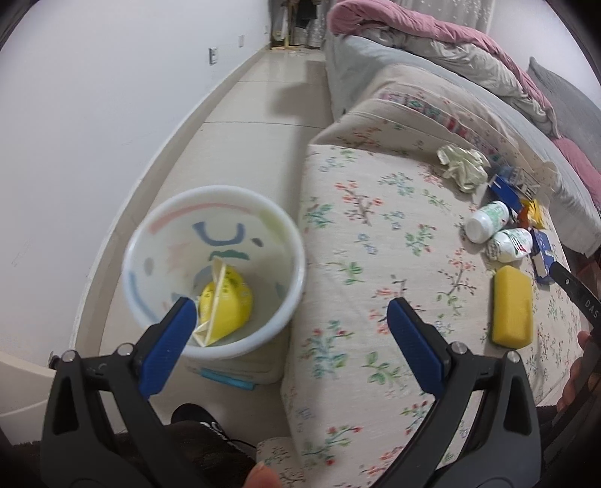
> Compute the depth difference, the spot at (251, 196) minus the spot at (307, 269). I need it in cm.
4.4
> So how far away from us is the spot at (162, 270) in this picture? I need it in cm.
26.4
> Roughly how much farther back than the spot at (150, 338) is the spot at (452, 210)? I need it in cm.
18.1
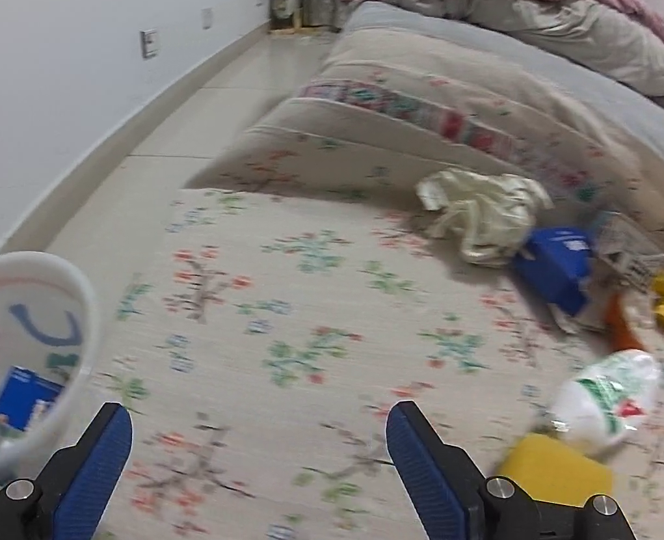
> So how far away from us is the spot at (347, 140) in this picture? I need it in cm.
28.3
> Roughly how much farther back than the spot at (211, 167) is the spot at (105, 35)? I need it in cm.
44.9
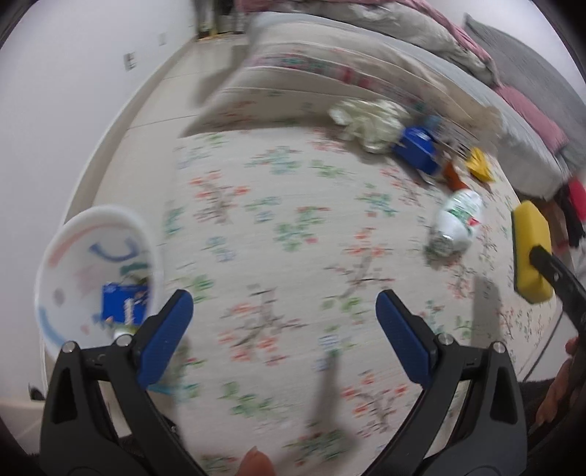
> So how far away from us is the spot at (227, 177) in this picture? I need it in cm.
20.6
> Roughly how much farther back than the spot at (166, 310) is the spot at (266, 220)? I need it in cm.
10.4
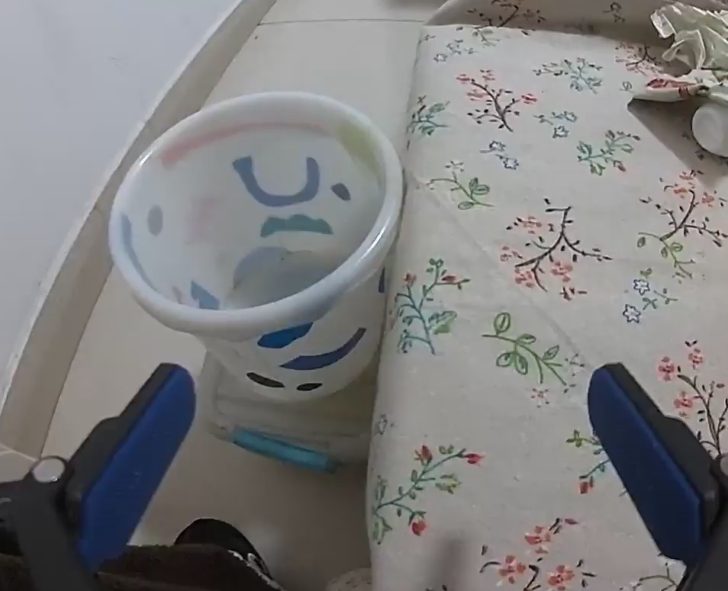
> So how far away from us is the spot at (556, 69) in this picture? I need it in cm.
28.4
